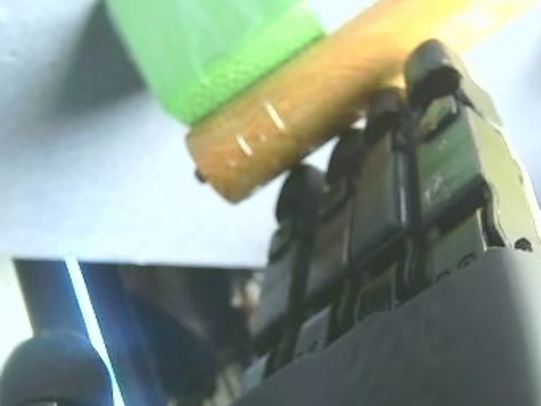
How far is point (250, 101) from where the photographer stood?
0.15 m

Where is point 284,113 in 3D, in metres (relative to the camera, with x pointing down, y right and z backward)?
(-0.024, 0.004, -0.144)

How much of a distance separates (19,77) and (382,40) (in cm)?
13.6

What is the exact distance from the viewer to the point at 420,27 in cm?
13.7

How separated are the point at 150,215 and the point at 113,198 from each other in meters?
0.03

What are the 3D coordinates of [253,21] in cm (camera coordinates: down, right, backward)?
(-4.8, -0.4, -14.8)

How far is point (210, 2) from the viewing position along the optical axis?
6.19 inches

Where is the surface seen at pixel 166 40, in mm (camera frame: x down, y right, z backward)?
(-46, -30, -160)

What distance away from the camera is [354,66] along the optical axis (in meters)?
0.14

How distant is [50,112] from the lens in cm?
22.1

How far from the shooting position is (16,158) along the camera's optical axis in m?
0.23

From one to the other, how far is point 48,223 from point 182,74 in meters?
0.16

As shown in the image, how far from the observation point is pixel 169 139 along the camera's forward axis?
262 millimetres

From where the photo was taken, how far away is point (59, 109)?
0.22 m

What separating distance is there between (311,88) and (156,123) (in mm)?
124

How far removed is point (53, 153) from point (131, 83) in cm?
4.9

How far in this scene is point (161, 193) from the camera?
295 mm
